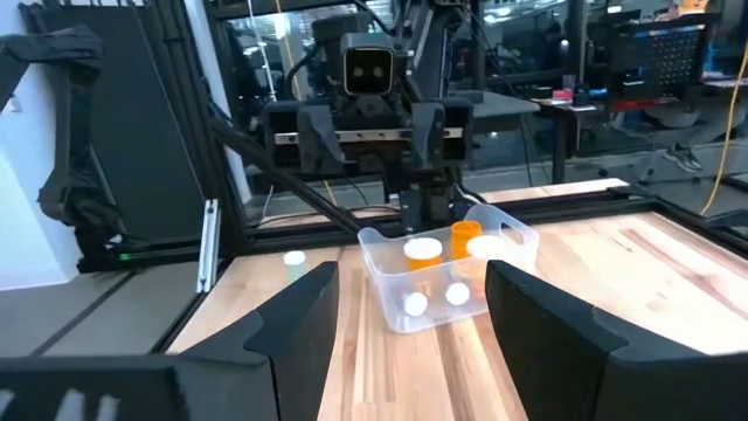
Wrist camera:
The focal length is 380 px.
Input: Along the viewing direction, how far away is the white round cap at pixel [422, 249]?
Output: 17.9 inches
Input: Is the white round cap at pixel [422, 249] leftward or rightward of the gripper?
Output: right
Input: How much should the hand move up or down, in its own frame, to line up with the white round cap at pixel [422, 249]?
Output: down: 5.8 inches
